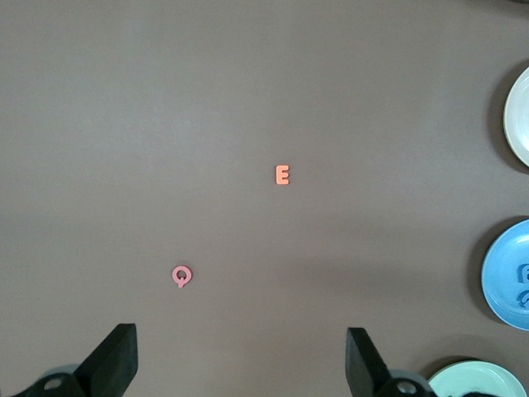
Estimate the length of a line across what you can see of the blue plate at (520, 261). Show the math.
Real size ≈ 18.1 cm
Edge pixels: (518, 223), (518, 327)
Apparent size = 327 − 223 = 104 px
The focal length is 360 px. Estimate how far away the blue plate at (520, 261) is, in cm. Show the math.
Depth = focal length × real size / apparent size = 360 × 18.1 / 104 = 62.7 cm
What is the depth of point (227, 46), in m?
0.59
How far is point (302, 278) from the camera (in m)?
0.62
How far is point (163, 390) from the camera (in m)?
0.65
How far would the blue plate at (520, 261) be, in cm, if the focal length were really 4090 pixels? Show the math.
Depth = focal length × real size / apparent size = 4090 × 18.1 / 104 = 711.8 cm
